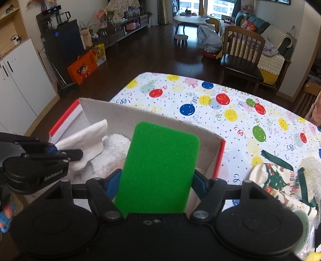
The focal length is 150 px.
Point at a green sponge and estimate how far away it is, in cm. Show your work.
Pixel: (160, 166)
Endpoints: (123, 166), (191, 183)
Size in the image = sqrt((191 - 123)^2 + (183 - 166)^2) = 70 px
Real size: about 6.4 cm
Distance from the camera = focal length * real size / size in the image = 150 * 6.4 / 70 = 13.7 cm
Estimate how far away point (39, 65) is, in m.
1.15
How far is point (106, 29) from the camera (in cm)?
210.8
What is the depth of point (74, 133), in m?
0.27
